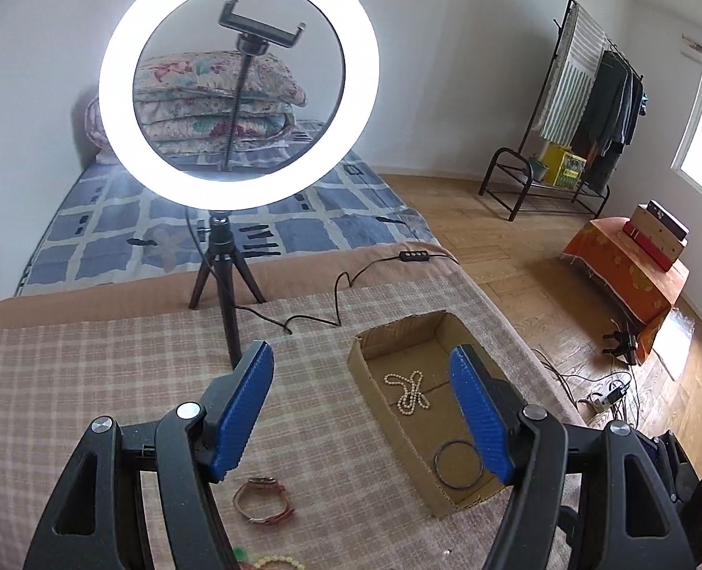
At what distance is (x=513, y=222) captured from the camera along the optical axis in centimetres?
175.3

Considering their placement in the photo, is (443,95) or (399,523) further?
(443,95)

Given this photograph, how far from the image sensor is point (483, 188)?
6.244ft

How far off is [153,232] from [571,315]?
60.95 inches

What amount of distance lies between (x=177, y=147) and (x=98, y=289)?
64.2 centimetres

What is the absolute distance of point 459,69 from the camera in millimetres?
1472

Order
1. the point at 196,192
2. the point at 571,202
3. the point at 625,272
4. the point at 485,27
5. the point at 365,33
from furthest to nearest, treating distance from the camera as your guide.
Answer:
the point at 571,202
the point at 485,27
the point at 625,272
the point at 196,192
the point at 365,33

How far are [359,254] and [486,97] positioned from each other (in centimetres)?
175.0

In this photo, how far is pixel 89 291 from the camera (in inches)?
16.41

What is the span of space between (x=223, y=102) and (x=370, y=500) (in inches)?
41.67

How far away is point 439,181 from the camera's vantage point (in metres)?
1.96

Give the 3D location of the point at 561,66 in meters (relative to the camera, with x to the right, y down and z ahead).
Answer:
(1.207, -1.234, 1.209)

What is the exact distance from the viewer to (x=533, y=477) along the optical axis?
0.05m

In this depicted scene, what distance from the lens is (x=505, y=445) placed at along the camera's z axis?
0.219 feet

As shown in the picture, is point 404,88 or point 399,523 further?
point 404,88

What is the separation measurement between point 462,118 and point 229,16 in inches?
76.76

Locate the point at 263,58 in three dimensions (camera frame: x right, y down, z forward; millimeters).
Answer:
(-288, -722, 811)

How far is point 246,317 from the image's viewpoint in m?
0.47

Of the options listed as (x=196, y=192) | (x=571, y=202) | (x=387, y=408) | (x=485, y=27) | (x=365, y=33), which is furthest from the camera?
(x=571, y=202)

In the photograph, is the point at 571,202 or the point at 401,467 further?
the point at 571,202

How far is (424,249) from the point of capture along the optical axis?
712 millimetres

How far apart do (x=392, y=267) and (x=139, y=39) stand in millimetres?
563

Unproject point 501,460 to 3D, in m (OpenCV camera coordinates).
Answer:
(0.037, 0.045, 0.066)
